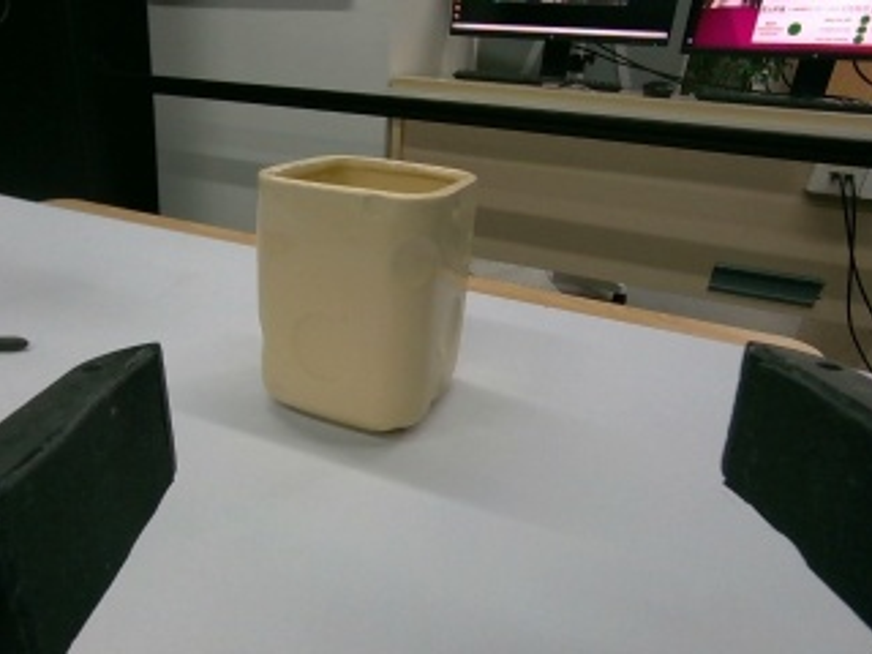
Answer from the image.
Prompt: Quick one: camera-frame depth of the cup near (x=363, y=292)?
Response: Around 23.2cm

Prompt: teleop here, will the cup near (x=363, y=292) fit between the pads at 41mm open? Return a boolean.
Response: False

